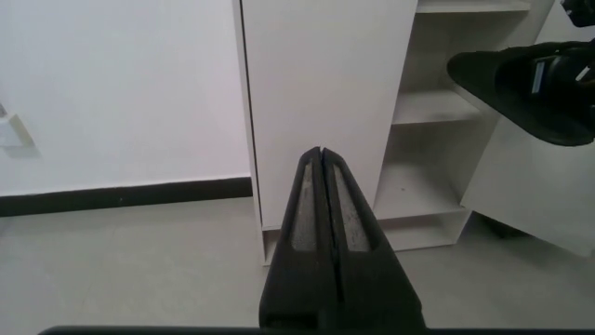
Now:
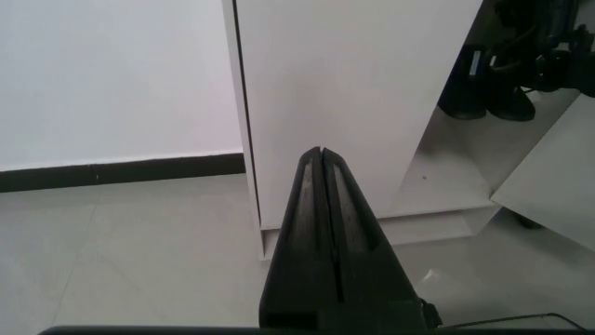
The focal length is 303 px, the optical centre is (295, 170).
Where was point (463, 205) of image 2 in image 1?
[436, 211]
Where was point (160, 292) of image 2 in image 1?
[173, 295]
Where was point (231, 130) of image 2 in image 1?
[237, 155]
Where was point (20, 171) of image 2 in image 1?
[57, 194]
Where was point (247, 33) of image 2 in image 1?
[255, 64]
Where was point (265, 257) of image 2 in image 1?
[266, 261]
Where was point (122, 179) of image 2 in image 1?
[142, 201]
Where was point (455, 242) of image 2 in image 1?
[436, 250]
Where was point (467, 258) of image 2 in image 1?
[448, 263]
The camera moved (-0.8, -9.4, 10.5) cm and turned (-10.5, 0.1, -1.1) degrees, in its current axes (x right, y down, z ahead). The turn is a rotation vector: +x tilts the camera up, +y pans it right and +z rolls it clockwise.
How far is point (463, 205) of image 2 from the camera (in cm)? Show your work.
In image 1: (436, 211)
Lens distortion: small
Without the rotation = (436, 211) rotated by (10.5, -0.1, 1.1) degrees = (434, 158)
Shift in y = 158 - 205 = -47 px
Pixels from centre = 158 - 170 = -12 px
Depth = (focal length · move down - pixels from centre · move ahead) / shift = (303 · (-9.4) - (-12) · 10.5) / (-47) = (-2848.2 - (-126)) / (-47) = -2722.2 / (-47) = 57.9 cm
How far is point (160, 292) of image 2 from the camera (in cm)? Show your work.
In image 1: (173, 295)
Lens distortion: small
Without the rotation = (173, 295) rotated by (10.5, -0.1, 1.1) degrees = (177, 232)
Shift in y = 232 - 292 = -60 px
Pixels from centre = 232 - 170 = 62 px
Depth = (focal length · move down - pixels from centre · move ahead) / shift = (303 · (-9.4) - 62 · 10.5) / (-60) = (-2848.2 - 651) / (-60) = -3499.2 / (-60) = 58.3 cm
